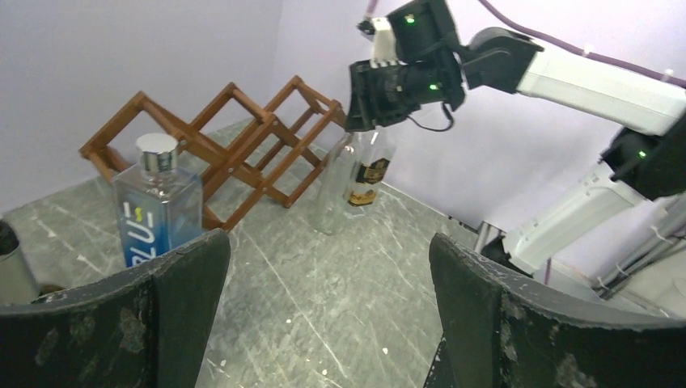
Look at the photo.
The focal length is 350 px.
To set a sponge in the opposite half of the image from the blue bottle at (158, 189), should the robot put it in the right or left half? right
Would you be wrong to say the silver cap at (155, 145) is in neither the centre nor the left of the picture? yes
